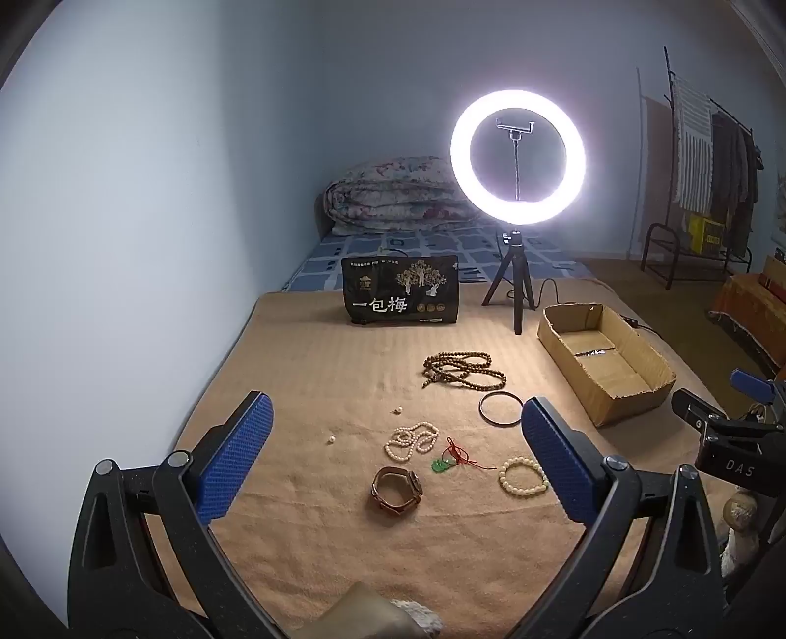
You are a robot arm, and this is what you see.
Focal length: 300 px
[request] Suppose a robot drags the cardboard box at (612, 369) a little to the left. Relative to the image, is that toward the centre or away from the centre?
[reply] toward the centre
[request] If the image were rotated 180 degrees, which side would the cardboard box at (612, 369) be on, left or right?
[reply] left
